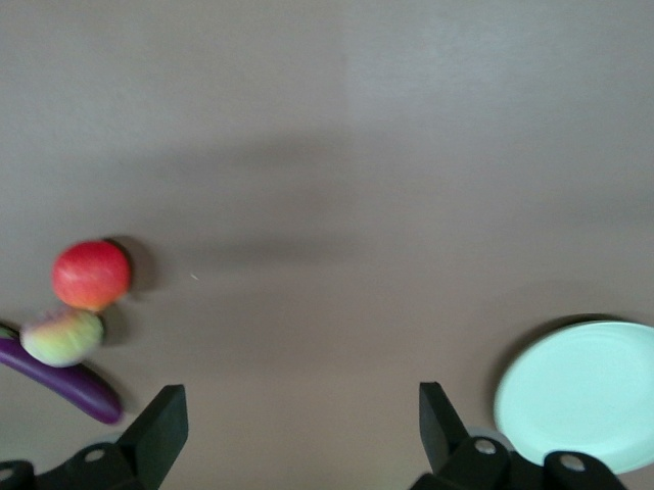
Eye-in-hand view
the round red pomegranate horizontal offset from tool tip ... left: 24.4 centimeters
